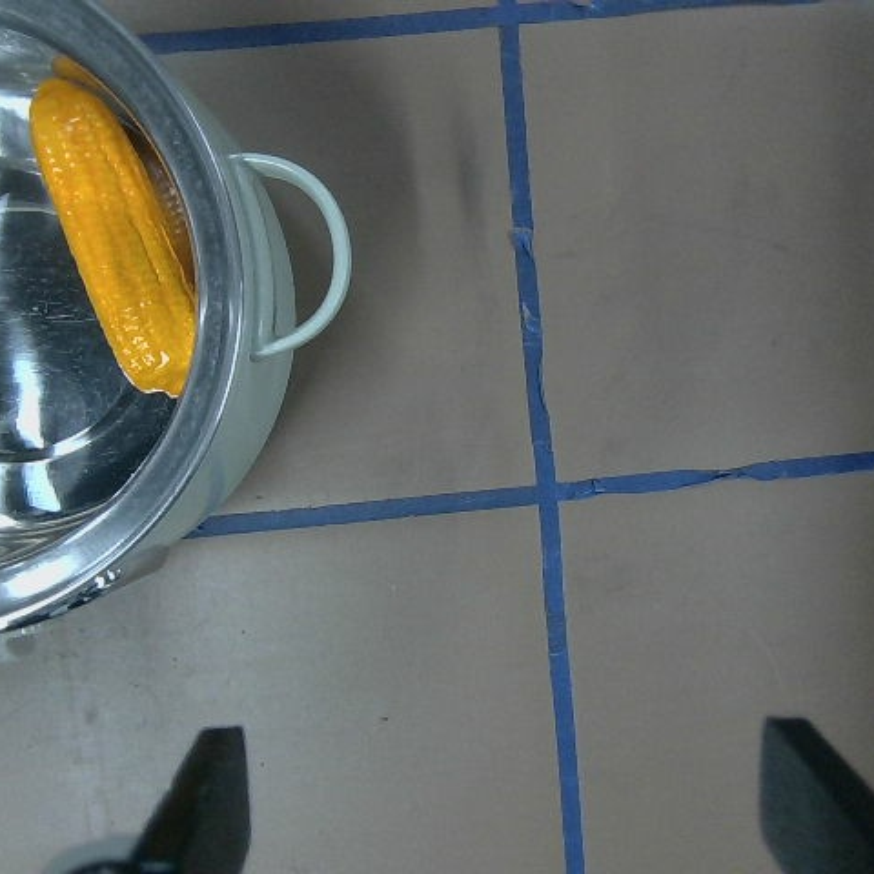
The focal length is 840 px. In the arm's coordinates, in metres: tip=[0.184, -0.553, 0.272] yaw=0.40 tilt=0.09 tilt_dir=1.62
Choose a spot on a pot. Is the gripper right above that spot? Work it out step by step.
Pot: at (20, 483)
Where the gripper would land: (445, 546)
Offset right in the picture ~ -0.196 m
Offset up in the picture ~ 0.037 m
Picture right, in the arm's axes = (cos(yaw), sin(yaw)) = (cos(0.40), sin(0.40)) = (0.921, 0.389)
Picture up, in the arm's axes = (-sin(yaw), cos(yaw)) = (-0.389, 0.921)
Move = offset right * picture right + offset up * picture up = -0.196 * (0.921, 0.389) + 0.037 * (-0.389, 0.921) = (-0.195, -0.042) m
New position = tip + move = (0.184, -0.553) + (-0.195, -0.042) = (-0.011, -0.595) m
Distance to move = sqrt((-0.195)**2 + (-0.042)**2) = 0.199 m
Lined up (within 0.02 m)? 0.199 >= 0.02, so no
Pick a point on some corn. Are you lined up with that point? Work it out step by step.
Corn: at (117, 228)
Where the gripper would land: (445, 546)
Offset right in the picture ~ -0.129 m
Offset up in the picture ~ 0.139 m
Picture right, in the arm's axes = (cos(yaw), sin(yaw)) = (cos(0.40), sin(0.40)) = (0.921, 0.389)
Picture up, in the arm's axes = (-sin(yaw), cos(yaw)) = (-0.389, 0.921)
Move = offset right * picture right + offset up * picture up = -0.129 * (0.921, 0.389) + 0.139 * (-0.389, 0.921) = (-0.173, 0.078) m
New position = tip + move = (0.184, -0.553) + (-0.173, 0.078) = (0.011, -0.475) m
Distance to move = sqrt((-0.173)**2 + 0.078**2) = 0.190 m
Lined up (within 0.02 m)? 0.190 >= 0.02, so no
